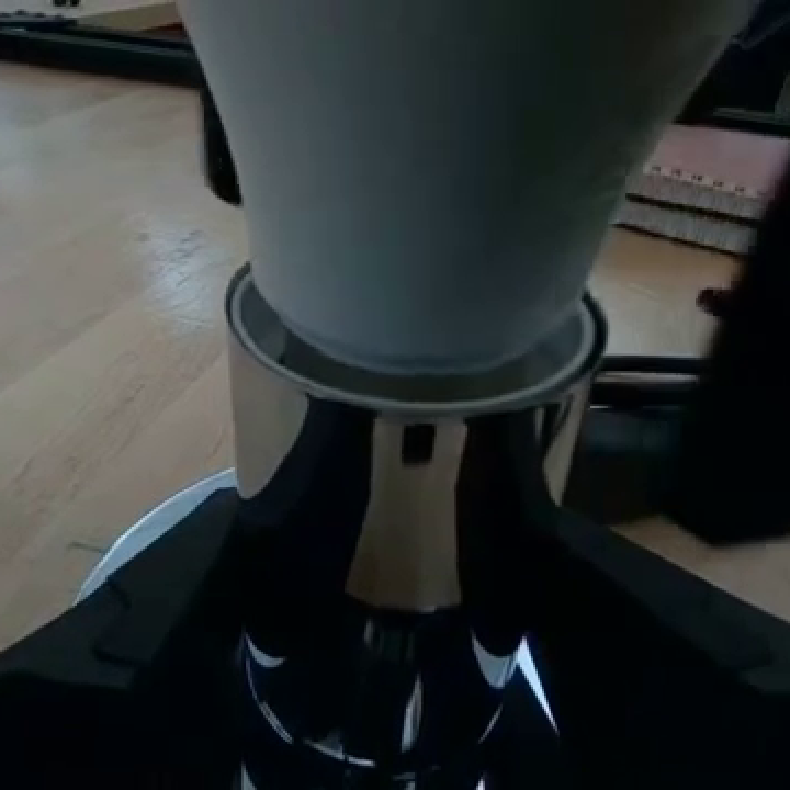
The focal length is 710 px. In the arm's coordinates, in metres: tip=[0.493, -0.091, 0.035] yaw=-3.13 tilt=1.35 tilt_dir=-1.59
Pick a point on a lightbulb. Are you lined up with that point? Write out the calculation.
Lightbulb: at (431, 163)
Where the gripper would land, going straight down: (345, 686)
Offset right in the picture ~ -0.007 m, after correcting for the viewing angle (in raw pixels, the point is right of the landing spot)
Offset up in the picture ~ -0.023 m, after correcting for the viewing angle (in raw pixels, the point is above the landing spot)
Picture right, in the arm's axes = (cos(yaw), sin(yaw)) = (cos(-3.13), sin(-3.13)) = (-1.000, -0.012)
Picture up, in the arm's axes = (-sin(yaw), cos(yaw)) = (0.012, -1.000)
Move = offset right * picture right + offset up * picture up = -0.007 * (-1.000, -0.012) + (-0.023) * (0.012, -1.000) = (0.007, 0.023) m
New position = tip + move = (0.493, -0.091) + (0.007, 0.023) = (0.500, -0.068) m
Length of the move = sqrt(0.007**2 + 0.023**2) = 0.024 m
Lined up (within 0.02 m)? 0.024 >= 0.02, so no
